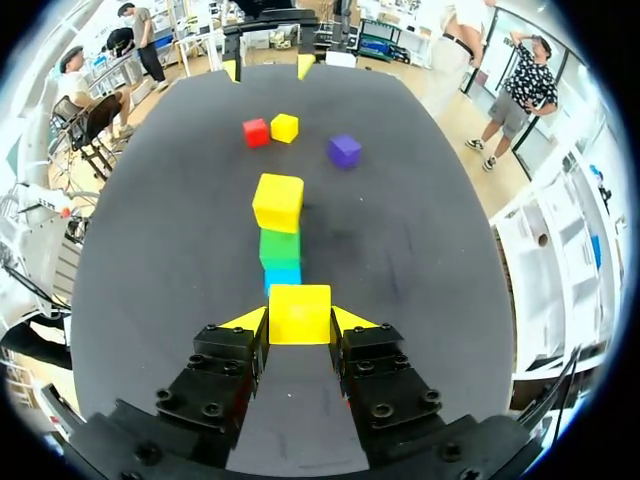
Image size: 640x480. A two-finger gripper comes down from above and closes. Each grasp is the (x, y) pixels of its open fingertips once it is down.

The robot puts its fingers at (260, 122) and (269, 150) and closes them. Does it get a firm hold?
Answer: Yes

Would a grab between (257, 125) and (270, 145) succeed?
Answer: Yes

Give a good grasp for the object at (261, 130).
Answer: [[238, 130], [264, 151]]

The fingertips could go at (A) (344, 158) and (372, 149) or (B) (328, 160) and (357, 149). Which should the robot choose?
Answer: B

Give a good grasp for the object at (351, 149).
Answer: [[320, 156], [363, 152]]

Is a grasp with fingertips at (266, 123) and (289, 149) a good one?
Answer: No

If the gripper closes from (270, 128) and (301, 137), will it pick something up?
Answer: Yes

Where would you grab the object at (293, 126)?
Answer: [[277, 147], [299, 121]]

